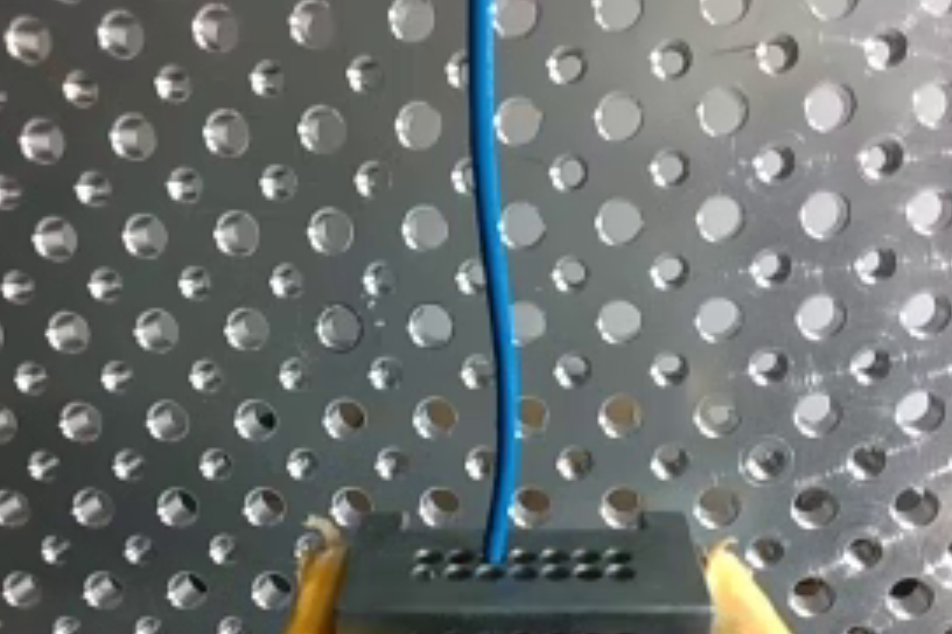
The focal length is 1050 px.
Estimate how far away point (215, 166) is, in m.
0.219
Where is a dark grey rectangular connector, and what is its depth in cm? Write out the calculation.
Location: (568, 621)
Opposite edges: (337, 609), (708, 604)
Apparent span = √((708 - 337)² + (609 - 604)²) = 371 px
Actual span ≈ 4.3 cm
Distance = focal length · actual span / apparent span = 1050 · 4.3 / 371 = 12.2 cm
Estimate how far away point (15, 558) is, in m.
0.247
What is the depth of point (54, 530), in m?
0.244
